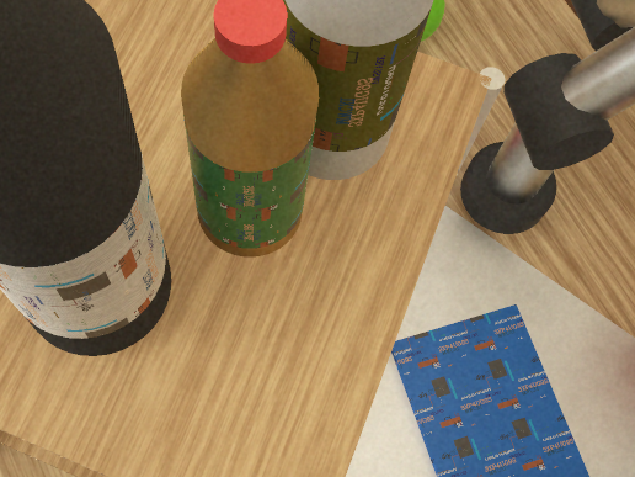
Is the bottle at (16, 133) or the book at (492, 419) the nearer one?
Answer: bottle
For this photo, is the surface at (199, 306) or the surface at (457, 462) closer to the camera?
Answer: surface at (199, 306)
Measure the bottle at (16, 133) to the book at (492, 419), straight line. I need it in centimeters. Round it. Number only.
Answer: 59
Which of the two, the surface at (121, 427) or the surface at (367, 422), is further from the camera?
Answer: surface at (367, 422)
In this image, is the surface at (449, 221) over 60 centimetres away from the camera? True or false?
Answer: True
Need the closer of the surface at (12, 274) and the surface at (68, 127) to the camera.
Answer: surface at (68, 127)
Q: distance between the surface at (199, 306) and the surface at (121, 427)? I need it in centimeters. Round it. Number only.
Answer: 8
